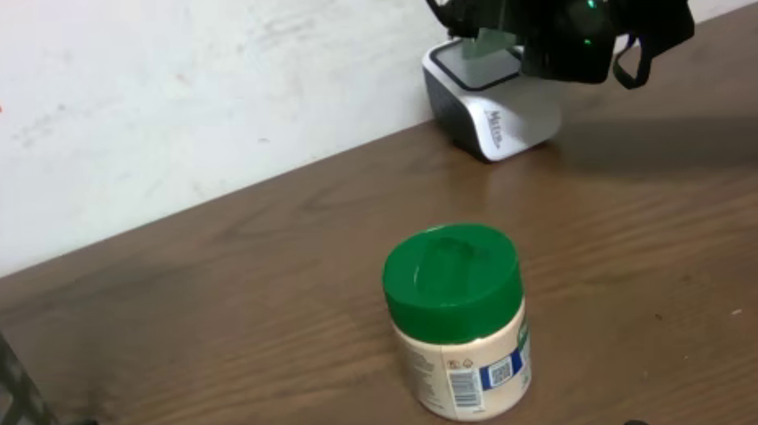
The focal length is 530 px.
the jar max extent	10.0 cm
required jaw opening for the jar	6.1 cm
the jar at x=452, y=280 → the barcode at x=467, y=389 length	5.7 cm
